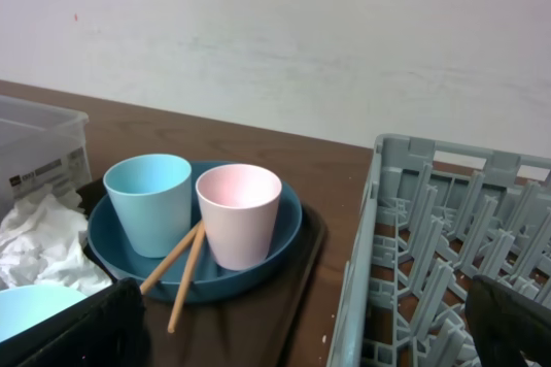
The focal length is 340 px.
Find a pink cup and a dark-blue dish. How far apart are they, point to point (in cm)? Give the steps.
Pink cup: pixel (239, 187), depth ≈ 32.8 cm
Dark-blue dish: pixel (218, 282), depth ≈ 26.6 cm
Gap across the image ≈ 7.6 cm
Depth gap = 32.8 - 26.6 = 6.2 cm
Total distance = √(gap across the image² + depth gap²) = √(7.6² + 6.2²) = 9.8 cm
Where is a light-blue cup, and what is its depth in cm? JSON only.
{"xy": [147, 181], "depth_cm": 33.2}
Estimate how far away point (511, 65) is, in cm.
47.9
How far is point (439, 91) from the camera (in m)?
0.524
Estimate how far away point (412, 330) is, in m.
0.264
